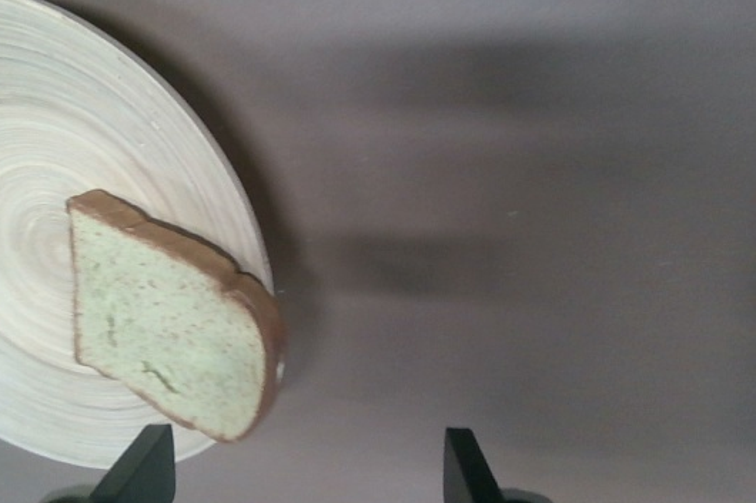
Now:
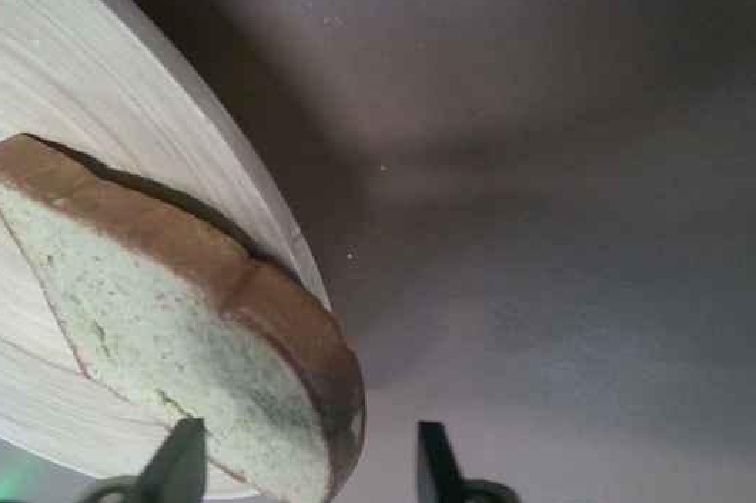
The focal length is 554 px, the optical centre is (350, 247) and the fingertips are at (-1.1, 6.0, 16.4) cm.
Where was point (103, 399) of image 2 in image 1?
[72, 389]
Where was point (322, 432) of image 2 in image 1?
[264, 365]
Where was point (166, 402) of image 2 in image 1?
[147, 371]
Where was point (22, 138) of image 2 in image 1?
[99, 192]
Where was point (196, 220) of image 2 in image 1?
[209, 248]
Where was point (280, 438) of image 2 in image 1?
[233, 379]
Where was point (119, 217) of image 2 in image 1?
[167, 241]
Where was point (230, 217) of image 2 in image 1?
[228, 250]
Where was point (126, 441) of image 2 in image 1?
[81, 424]
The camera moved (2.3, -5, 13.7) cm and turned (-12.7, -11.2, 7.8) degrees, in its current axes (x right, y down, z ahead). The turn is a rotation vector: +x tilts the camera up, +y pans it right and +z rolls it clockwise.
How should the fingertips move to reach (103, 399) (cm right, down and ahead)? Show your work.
In image 1: (72, 389)
Lens distortion: small
Without the rotation = (72, 389) rotated by (12.7, 11.2, -7.8) degrees = (215, 283)
Shift in y = 283 - 399 = -116 px
Pixels from centre = 283 - 247 = 36 px
Depth = (focal length * move down - pixels from centre * move ahead) / shift = (554 * (-5) - 36 * 13.7) / (-116) = (-2770 - 493.2) / (-116) = -3263.2 / (-116) = 28.1 cm
Right of the camera = (x - centre x) * depth / focal length = (103 - 350) * 28.1 / 554 = -12.5 cm
Down from the camera = (y - centre y) * depth / focal length = (399 - 247) * 28.1 / 554 = 7.7 cm
From the fingertips = (right, down, depth) - fingertips = (-12.5, 7.7, 28.1) - (-1.1, 6.0, 16.4) = (-11.4, 1.7, 11.7) cm
Between the fingers? no
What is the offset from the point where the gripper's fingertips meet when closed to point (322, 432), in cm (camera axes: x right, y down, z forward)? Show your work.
In image 1: (264, 365)
Lens distortion: small
Without the rotation = (264, 365) rotated by (12.7, 11.2, -7.8) degrees = (382, 243)
Shift in y = 243 - 432 = -189 px
Pixels from centre = 243 - 247 = -4 px
Depth = (focal length * move down - pixels from centre * move ahead) / shift = (554 * (-5) - (-4) * 13.7) / (-189) = (-2770 - (-54.8)) / (-189) = -2715.2 / (-189) = 14.4 cm
Right of the camera = (x - centre x) * depth / focal length = (322 - 350) * 14.4 / 554 = -0.7 cm
Down from the camera = (y - centre y) * depth / focal length = (432 - 247) * 14.4 / 554 = 4.8 cm
From the fingertips = (right, down, depth) - fingertips = (-0.7, 4.8, 14.4) - (-1.1, 6.0, 16.4) = (0.4, -1.2, -2.0) cm
Between the fingers? maybe
